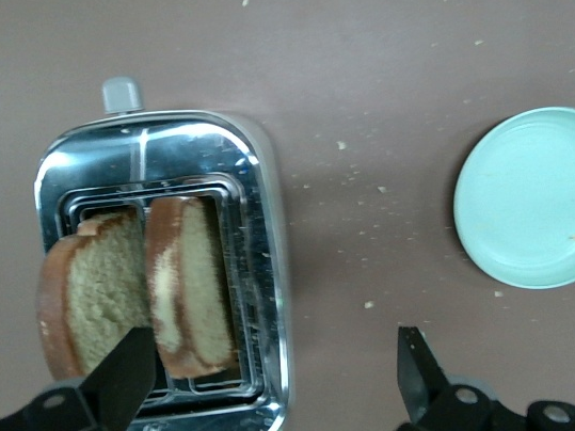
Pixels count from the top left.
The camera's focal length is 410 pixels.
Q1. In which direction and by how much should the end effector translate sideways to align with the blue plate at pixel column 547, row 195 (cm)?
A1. Right 28.3 centimetres.

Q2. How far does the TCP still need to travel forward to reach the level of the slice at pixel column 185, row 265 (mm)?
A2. 82 millimetres.

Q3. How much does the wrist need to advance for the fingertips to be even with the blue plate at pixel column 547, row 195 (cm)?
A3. 29.7 centimetres.

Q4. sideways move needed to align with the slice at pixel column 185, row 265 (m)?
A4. Left 0.060 metres.

